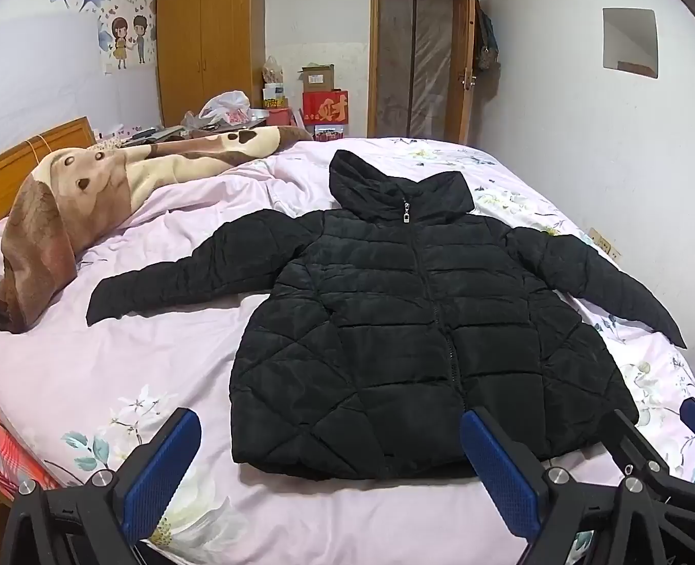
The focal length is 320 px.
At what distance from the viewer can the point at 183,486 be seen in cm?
22.3

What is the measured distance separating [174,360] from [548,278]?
607 mm

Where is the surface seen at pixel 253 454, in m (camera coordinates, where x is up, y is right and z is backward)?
(-0.143, -0.079, -0.228)

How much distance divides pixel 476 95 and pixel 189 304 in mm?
3075

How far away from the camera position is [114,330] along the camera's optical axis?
0.408m

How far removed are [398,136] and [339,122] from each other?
0.777m

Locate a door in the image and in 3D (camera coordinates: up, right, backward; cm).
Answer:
[418, 58], at (227.3, 73.0, -251.6)

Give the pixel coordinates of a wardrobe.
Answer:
[209, 42]

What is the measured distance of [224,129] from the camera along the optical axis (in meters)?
1.773

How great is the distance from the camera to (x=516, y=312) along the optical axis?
40.2 cm

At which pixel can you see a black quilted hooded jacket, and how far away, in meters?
[413,329], 0.376 meters

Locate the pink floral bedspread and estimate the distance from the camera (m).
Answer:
[132,369], 0.343 m

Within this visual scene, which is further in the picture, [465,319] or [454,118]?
[454,118]

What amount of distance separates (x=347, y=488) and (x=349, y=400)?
0.089 m

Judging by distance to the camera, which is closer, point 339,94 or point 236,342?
point 236,342

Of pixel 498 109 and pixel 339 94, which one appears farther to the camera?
pixel 339 94

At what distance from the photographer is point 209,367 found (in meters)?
0.350

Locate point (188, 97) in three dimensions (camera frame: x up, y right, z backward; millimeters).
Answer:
(1527, -1234, -1977)

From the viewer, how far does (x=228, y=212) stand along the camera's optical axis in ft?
2.404

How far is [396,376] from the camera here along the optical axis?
323mm

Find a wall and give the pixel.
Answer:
(618, 165)

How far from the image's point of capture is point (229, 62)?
1.862 m

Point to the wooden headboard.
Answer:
(4, 175)
